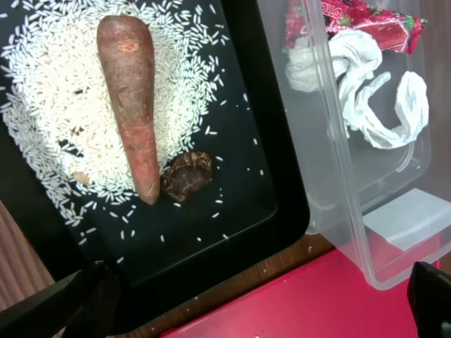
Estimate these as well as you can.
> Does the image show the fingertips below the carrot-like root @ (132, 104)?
yes
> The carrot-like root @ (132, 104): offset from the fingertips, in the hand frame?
left 0.082 m, then up 0.025 m, then forward 0.120 m
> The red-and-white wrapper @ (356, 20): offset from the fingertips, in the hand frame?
right 0.079 m, then up 0.073 m, then forward 0.212 m
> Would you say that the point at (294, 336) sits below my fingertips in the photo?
yes
